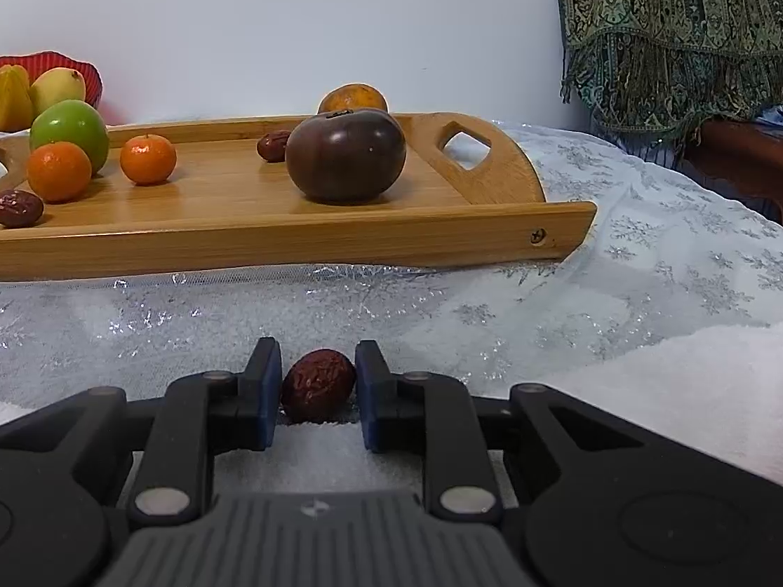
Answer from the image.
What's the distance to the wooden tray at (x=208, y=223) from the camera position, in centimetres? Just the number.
20.8
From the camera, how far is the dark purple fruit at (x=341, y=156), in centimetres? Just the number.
26.0
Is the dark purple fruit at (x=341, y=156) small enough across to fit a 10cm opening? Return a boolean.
True
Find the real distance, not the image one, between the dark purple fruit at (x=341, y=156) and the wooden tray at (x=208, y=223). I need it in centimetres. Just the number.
8.3
